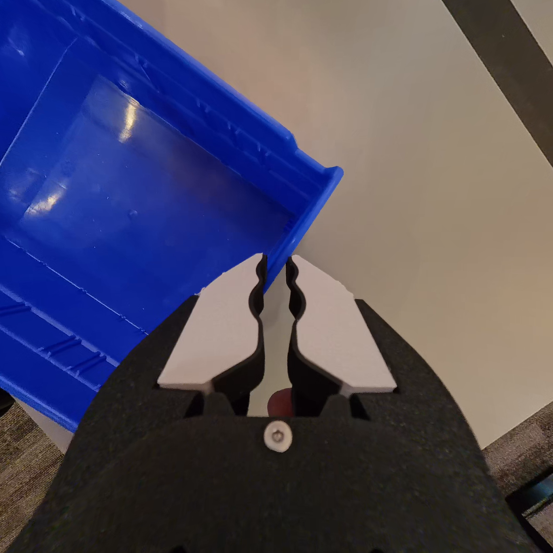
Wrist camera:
Estimate the distance from the camera to the blue bin seen at (149, 194).
A: 138 mm
B: 85 mm
C: 225 mm
C: 225 mm
does the surface at (96, 374) exceed 380 mm in distance from the camera
A: No
B: Yes
A: No
Checking: how far is the surface at (475, 227) from my camera right now?
A: 225 mm
B: 127 mm
A: 225 mm
how far the beige table seen at (419, 179) from the blue bin seen at (149, 194)
A: 129 mm
B: 522 mm
C: 260 mm
C: 260 mm
Now determine: the surface at (282, 194) or the surface at (152, 229), which is farther from the camera?
A: the surface at (152, 229)
B: the surface at (282, 194)
A: the surface at (152, 229)
How much distance lies between the surface at (28, 213) and the surface at (96, 374), point to point?
A: 179 mm
B: 116 mm
A: 179 mm
I need to know which of the surface at (312, 337) and the surface at (481, 153) is farther from the camera.
A: the surface at (312, 337)
B: the surface at (481, 153)
B: the surface at (481, 153)
